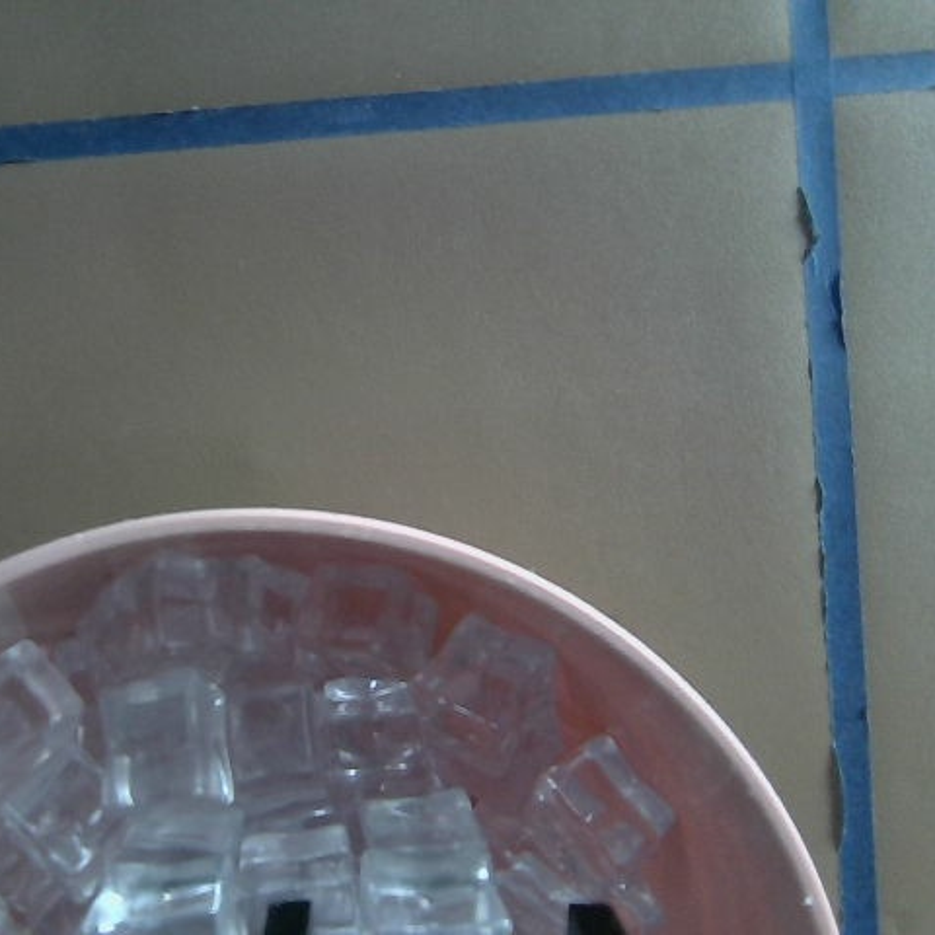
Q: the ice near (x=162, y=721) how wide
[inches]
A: 1.0 inches
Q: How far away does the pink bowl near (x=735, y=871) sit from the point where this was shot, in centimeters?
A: 17.1 centimeters
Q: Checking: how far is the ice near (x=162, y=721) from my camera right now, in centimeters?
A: 18.8 centimeters
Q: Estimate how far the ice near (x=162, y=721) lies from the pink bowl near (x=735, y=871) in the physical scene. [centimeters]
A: 11.6 centimeters
